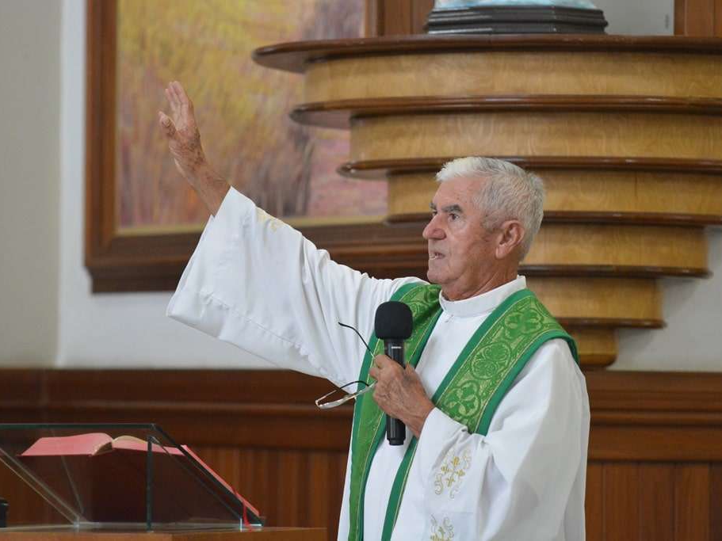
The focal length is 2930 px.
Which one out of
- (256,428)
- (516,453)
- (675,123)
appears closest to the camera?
(516,453)

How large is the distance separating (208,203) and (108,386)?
5.37m

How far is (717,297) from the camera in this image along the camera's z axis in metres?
9.65

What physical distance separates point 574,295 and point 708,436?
0.82 m

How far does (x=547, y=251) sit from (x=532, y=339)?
2722 millimetres

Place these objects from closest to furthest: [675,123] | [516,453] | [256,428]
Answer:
[516,453] < [675,123] < [256,428]

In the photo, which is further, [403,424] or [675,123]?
[675,123]

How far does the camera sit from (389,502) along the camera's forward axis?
6.31 m

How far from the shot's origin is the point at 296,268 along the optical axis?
7.20 meters

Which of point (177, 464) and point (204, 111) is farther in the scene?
point (204, 111)

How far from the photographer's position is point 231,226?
23.5 feet

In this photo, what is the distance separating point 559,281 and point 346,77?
3.09ft

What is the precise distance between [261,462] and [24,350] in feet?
5.89

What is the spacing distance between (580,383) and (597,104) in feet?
7.69

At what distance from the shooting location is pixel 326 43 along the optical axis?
8750 mm

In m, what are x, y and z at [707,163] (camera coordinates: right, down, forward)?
(1.02, -0.31, 8.60)

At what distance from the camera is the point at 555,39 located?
8.37 metres

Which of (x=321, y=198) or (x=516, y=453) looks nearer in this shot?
(x=516, y=453)

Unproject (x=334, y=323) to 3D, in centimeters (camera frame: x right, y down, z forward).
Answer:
(-7, 13, 714)

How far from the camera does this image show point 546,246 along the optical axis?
889 cm

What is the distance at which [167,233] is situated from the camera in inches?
498

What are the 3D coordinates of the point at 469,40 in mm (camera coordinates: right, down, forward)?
(315, -668, 8500)

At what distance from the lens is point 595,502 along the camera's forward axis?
31.7 ft
